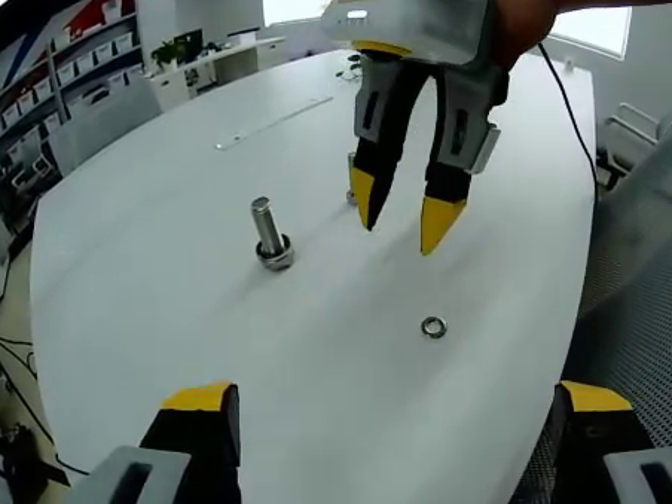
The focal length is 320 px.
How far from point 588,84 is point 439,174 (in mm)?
1571

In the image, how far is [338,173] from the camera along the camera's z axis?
41.8 cm

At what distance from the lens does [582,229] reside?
0.943 ft

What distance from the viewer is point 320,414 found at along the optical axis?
19.2 cm

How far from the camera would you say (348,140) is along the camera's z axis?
1.636ft

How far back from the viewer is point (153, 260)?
1.088ft

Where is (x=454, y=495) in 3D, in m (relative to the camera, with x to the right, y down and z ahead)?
(0.064, 0.148, 0.137)

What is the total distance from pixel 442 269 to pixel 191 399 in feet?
0.773

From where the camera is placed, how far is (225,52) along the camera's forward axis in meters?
2.480

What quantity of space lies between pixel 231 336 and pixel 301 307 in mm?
65

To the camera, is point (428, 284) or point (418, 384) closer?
point (418, 384)

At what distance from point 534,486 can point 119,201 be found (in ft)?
2.158

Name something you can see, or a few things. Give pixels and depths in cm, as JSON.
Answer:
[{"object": "bolt", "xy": [269, 235], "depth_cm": 27.4}, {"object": "small loose washer", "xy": [433, 326], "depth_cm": 23.1}]

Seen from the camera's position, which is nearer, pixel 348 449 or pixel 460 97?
pixel 460 97

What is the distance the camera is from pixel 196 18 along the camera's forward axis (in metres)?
3.277

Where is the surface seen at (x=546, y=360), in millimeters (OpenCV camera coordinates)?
(157, 85, 190)

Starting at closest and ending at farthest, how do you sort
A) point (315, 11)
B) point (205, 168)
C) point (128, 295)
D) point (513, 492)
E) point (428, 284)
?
1. point (513, 492)
2. point (428, 284)
3. point (128, 295)
4. point (205, 168)
5. point (315, 11)

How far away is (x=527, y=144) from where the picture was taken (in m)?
0.452
